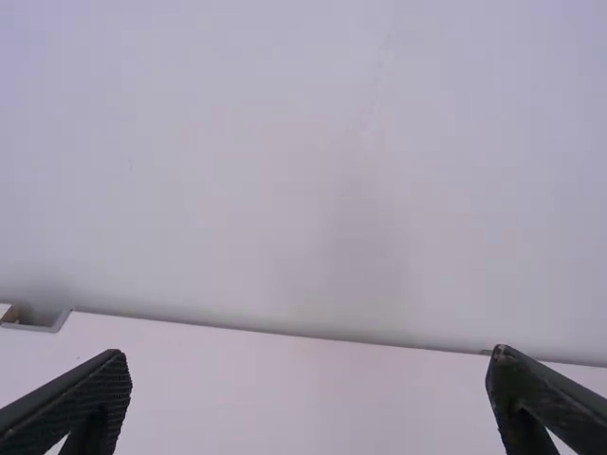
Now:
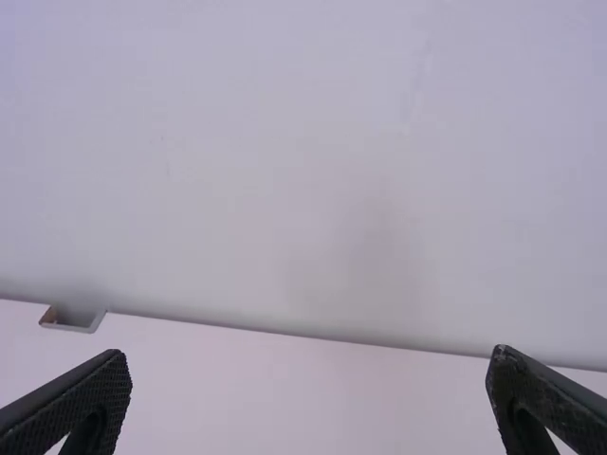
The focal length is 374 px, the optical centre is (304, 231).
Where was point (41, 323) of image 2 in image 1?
[2, 323]
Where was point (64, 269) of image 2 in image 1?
[26, 267]
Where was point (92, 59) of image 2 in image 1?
[46, 48]
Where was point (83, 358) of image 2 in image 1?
[46, 359]
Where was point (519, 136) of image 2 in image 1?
[480, 132]
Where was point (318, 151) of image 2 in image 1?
[283, 145]
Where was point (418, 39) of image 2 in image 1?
[380, 34]
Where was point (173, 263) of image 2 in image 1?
[140, 259]
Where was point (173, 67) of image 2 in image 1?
[132, 59]
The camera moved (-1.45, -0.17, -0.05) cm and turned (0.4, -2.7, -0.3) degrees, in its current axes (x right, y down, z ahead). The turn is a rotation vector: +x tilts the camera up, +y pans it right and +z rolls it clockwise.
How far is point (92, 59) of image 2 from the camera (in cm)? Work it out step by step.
Match in image 1: (46, 48)
Lens distortion: small
Corrected for the turn = (46, 48) rotated by (-0.4, 2.7, 0.3) degrees = (73, 55)
Shift in x = 73 - 92 = -19 px
Pixels from centre = 73 - 304 = -231 px
Depth = (focal length * move right - pixels from centre * move ahead) / shift = (374 * (-1.45) - (-231) * (-0.05)) / (-19) = (-542.3 - 11.55) / (-19) = -553.85 / (-19) = 29.2 cm
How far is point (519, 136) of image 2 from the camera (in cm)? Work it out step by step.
Match in image 1: (480, 132)
Lens distortion: small
Corrected for the turn = (480, 132) rotated by (-0.4, 2.7, 0.3) degrees = (502, 133)
Shift in x = 502 - 519 = -17 px
Pixels from centre = 502 - 304 = 198 px
Depth = (focal length * move right - pixels from centre * move ahead) / shift = (374 * (-1.45) - 198 * (-0.05)) / (-17) = (-542.3 - (-9.9)) / (-17) = -532.4 / (-17) = 31.3 cm
